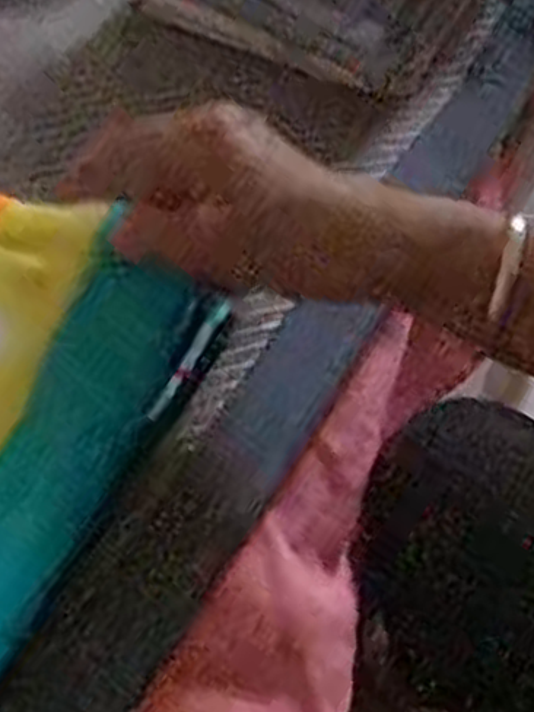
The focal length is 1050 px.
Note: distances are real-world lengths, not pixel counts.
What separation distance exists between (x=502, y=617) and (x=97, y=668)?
0.785 feet

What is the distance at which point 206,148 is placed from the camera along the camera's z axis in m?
0.413

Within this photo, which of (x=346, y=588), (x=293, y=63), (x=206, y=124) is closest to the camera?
(x=206, y=124)

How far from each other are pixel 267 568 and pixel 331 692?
69 millimetres

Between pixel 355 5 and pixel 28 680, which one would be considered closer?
pixel 28 680

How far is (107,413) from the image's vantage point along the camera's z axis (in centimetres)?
45.2

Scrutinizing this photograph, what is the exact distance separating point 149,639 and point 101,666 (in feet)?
0.073

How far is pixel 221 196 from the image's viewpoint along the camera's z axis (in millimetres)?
414

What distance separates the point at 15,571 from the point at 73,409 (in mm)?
69

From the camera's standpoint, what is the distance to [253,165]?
0.407 meters

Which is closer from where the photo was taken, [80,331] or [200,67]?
[80,331]

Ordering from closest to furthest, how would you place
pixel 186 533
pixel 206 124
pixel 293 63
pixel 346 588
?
pixel 206 124 → pixel 186 533 → pixel 346 588 → pixel 293 63

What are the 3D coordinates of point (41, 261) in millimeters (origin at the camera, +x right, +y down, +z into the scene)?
(-104, -44, 489)

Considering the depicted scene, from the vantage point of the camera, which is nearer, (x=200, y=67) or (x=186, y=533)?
(x=186, y=533)

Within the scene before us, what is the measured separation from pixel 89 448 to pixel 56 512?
0.030 meters

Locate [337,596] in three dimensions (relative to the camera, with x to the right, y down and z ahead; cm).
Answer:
(3.5, 11.7, 52.4)

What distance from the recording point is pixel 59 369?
1.463 feet

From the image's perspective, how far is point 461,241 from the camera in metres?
0.400

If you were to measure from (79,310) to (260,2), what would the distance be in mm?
245

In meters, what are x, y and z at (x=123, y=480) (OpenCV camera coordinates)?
(-0.061, 0.053, 0.460)

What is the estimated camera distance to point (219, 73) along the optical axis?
0.626 m

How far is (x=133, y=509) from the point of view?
1.513ft

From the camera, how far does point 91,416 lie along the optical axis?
45.1 cm
